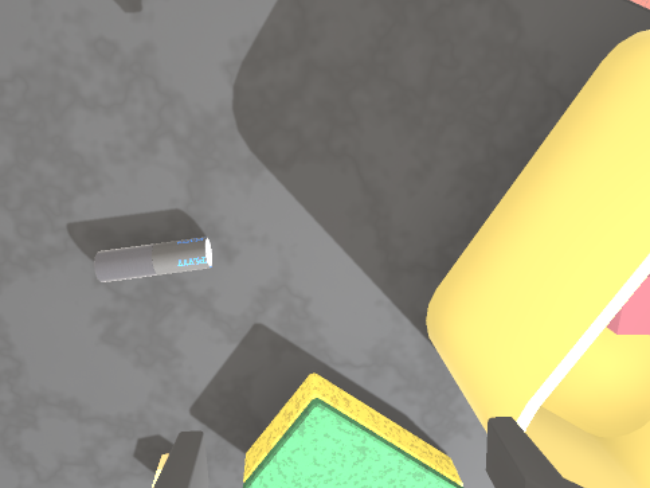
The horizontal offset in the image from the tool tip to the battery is 7.6 cm left.
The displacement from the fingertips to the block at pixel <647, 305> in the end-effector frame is 14.7 cm right, 0.2 cm up and 8.8 cm forward.
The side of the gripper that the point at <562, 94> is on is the right.
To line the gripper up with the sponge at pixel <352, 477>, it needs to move 1.4 cm right.
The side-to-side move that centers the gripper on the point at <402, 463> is 3.7 cm right.
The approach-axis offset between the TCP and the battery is 8.8 cm.
